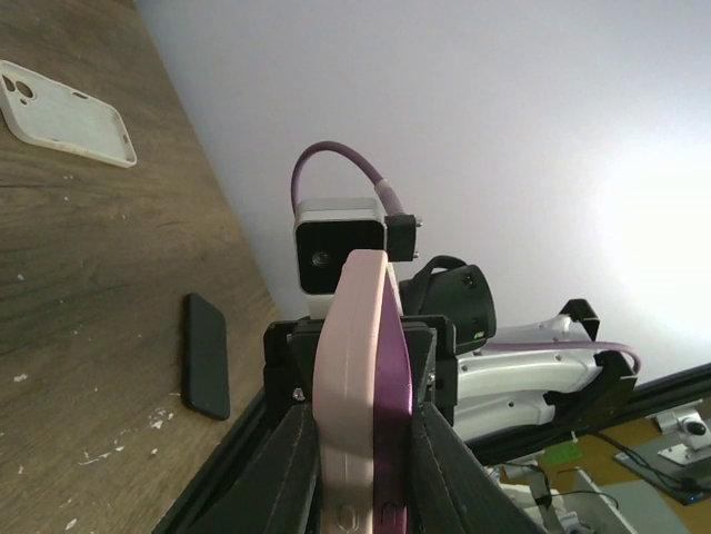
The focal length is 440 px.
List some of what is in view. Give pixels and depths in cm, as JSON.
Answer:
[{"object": "pink phone case", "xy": [347, 367], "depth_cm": 8.6}, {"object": "purple phone", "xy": [393, 373], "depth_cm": 8.8}]

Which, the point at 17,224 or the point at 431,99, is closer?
the point at 17,224

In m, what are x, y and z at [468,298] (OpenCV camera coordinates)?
(0.075, 0.019, 0.302)

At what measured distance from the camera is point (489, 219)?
29.82 inches

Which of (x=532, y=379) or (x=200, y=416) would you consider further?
(x=200, y=416)

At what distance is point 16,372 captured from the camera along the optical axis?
0.296 metres

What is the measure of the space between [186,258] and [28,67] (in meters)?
0.249

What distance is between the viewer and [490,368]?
374 millimetres

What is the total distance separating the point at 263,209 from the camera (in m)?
0.795

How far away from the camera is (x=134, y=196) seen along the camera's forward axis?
19.81 inches

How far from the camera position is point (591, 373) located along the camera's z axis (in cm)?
39.4

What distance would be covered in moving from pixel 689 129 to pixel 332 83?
1.925ft

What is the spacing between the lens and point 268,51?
2.464 feet

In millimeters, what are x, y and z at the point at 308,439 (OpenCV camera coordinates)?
(-9, 31, 80)

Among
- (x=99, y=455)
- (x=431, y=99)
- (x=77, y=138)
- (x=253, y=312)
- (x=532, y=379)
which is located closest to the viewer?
(x=99, y=455)

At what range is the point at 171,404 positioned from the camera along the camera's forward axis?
0.427 metres

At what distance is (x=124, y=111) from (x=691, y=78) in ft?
2.759

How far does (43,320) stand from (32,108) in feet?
0.693
